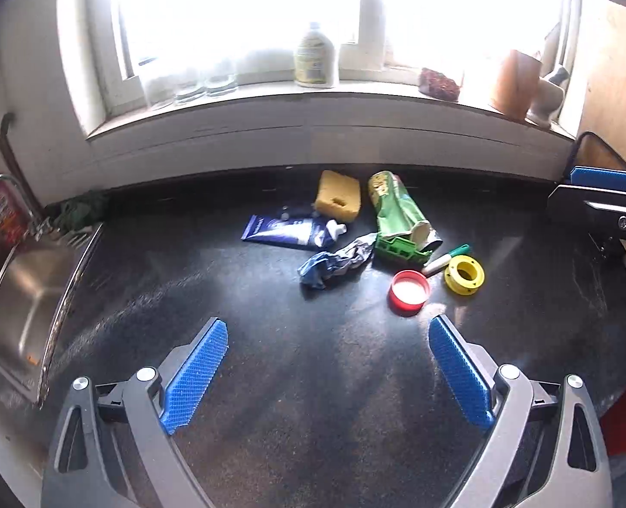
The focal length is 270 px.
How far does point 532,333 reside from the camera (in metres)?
0.26

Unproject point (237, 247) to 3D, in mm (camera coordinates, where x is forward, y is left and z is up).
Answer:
(381, 112, 9)

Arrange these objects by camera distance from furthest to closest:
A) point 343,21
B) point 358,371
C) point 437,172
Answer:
point 437,172
point 343,21
point 358,371

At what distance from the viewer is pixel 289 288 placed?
0.33 m

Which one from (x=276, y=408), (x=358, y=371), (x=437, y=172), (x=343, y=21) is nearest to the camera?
(x=276, y=408)

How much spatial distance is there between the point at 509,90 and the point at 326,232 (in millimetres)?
438

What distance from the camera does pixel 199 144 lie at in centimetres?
40.7

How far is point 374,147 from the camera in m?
0.43

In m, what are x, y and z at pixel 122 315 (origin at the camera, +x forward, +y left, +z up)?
(0.302, 0.275, -0.091)

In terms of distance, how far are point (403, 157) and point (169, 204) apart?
1.486ft

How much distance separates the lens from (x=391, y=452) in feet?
0.66

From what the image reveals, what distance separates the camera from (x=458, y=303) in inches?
12.16

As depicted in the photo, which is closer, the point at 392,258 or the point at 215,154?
the point at 392,258

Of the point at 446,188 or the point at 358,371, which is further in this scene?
the point at 446,188

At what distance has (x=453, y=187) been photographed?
46.9 centimetres

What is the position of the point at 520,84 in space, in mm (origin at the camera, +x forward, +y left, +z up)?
(294, -376, 309)

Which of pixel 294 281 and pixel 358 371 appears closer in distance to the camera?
pixel 358 371

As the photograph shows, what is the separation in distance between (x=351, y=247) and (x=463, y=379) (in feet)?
0.89

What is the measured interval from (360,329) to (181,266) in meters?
0.27

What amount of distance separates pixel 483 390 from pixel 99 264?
1.750ft

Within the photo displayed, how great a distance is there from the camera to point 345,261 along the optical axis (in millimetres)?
324

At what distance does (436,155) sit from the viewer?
0.43 meters

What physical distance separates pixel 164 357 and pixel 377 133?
1.511 feet
